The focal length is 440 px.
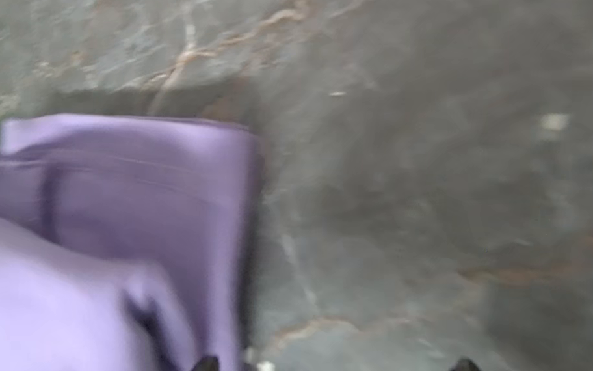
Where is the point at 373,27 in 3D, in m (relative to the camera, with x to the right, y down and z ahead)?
(0.023, -0.043, 0.121)

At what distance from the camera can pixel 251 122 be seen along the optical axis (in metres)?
0.14

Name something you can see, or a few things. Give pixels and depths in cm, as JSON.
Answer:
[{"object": "shirt", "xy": [10, 312], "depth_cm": 16.6}]

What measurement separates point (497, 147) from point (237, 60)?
3.48 inches

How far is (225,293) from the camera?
148 mm

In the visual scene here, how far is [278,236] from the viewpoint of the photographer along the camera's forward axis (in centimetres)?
14.1

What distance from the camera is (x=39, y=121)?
0.20m

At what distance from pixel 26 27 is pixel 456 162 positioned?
0.21m

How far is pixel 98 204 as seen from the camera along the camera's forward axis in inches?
7.11

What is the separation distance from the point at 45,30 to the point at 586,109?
0.22m

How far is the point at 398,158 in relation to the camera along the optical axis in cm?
11.9

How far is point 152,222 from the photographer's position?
0.544 ft

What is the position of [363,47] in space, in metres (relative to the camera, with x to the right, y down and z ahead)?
(0.020, -0.038, 0.123)

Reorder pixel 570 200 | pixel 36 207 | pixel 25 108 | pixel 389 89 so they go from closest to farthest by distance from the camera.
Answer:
1. pixel 570 200
2. pixel 389 89
3. pixel 36 207
4. pixel 25 108

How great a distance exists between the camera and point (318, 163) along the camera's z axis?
0.13m

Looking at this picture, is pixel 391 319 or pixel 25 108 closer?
pixel 391 319

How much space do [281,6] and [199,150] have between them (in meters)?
0.05

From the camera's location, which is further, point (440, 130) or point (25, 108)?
point (25, 108)
